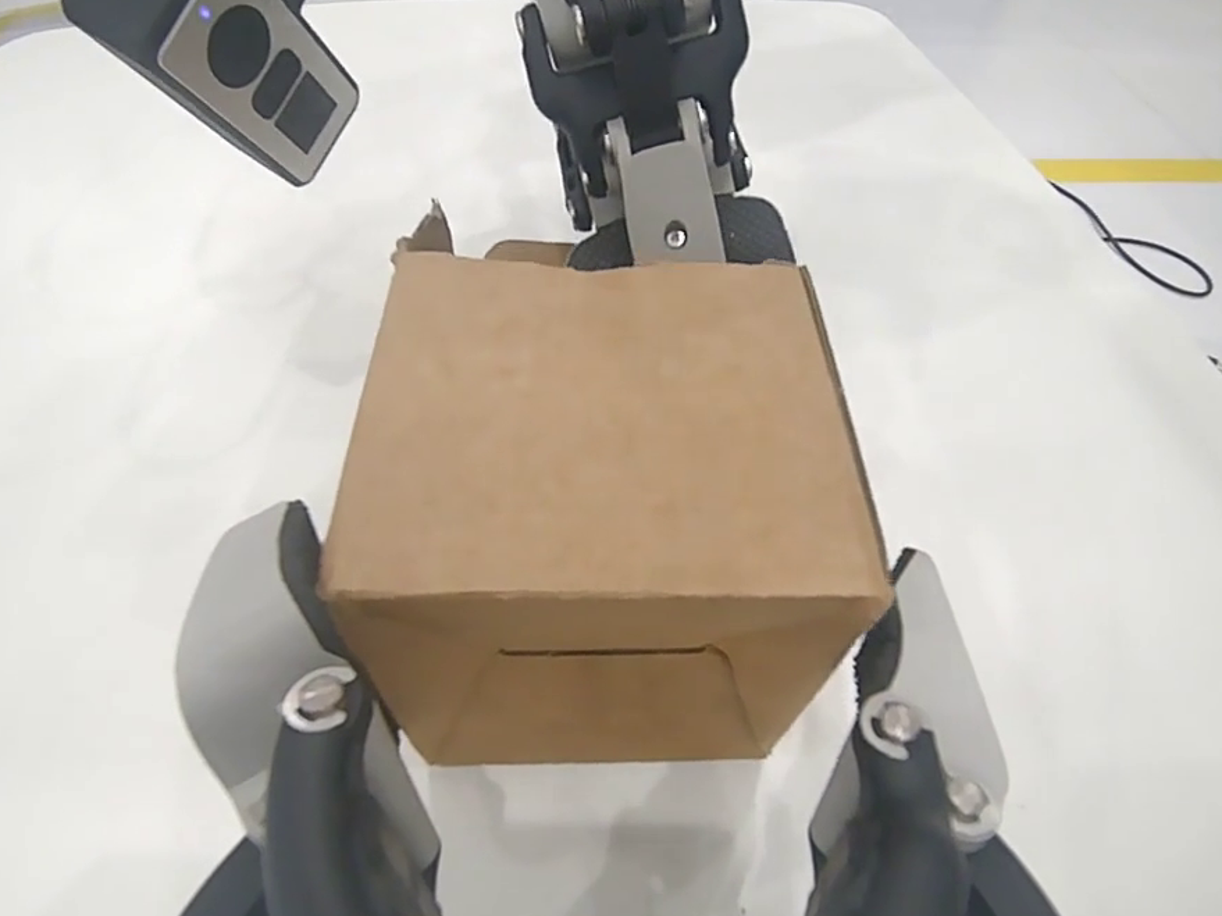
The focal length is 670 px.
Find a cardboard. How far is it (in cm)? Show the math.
Location: (604, 534)
Edge pixels: (344, 469), (885, 561)
Span in the image = √((885 − 344)² + (561 − 469)²) = 549 px
Real span ≈ 8.3 cm
Distance from the camera = focal length × real span ÷ span in the image = 670 × 8.3 ÷ 549 = 10.1 cm
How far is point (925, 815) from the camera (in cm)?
7.7
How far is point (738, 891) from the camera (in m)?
0.142
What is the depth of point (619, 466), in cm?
10.3
